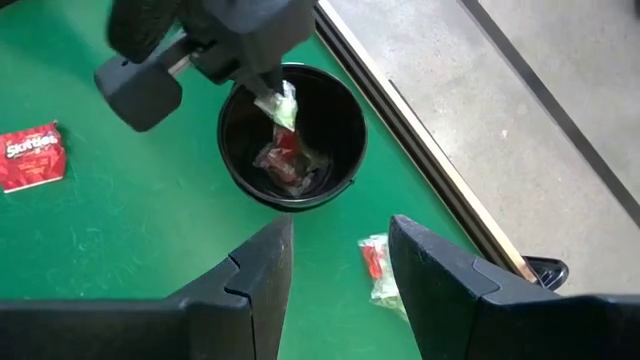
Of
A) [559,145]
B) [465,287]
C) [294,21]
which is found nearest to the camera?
[465,287]

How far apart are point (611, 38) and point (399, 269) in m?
2.12

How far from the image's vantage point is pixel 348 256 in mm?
414

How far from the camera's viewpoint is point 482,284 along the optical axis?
0.207ft

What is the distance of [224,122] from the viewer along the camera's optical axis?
32.2cm

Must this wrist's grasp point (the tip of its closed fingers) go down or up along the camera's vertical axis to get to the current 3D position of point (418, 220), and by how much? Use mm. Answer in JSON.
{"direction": "down", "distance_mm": 38}

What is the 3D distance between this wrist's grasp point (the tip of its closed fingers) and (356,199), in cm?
32.3

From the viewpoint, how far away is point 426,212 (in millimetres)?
435

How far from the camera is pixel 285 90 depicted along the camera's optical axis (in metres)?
0.28

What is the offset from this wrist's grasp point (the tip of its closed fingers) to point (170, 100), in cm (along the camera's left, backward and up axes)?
(10.2, -9.1, 6.6)

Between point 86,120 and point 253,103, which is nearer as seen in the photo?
point 253,103

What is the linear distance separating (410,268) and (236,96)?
285 mm

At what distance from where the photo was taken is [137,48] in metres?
0.19

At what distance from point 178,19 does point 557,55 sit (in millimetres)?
1834

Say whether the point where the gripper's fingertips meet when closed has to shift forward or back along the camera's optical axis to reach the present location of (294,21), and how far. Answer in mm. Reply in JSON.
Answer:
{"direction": "forward", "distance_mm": 64}

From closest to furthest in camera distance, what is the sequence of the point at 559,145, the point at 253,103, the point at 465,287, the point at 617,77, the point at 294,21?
the point at 465,287, the point at 294,21, the point at 253,103, the point at 559,145, the point at 617,77

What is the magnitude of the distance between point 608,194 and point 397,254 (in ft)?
5.80

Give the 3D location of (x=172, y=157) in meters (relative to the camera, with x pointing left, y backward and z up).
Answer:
(0.188, -0.419, 0.026)

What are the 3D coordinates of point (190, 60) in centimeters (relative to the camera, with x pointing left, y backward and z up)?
(8.3, -21.1, 7.6)

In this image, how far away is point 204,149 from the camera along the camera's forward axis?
42.5 centimetres

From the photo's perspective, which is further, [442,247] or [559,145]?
[559,145]

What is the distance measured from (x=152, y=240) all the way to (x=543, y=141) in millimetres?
1565

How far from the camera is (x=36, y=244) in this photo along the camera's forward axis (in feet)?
1.25

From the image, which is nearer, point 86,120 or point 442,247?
point 442,247

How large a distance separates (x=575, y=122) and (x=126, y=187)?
5.748 ft

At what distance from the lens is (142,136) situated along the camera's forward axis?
421mm

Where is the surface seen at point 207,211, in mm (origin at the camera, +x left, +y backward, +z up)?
(139, -409, -42)
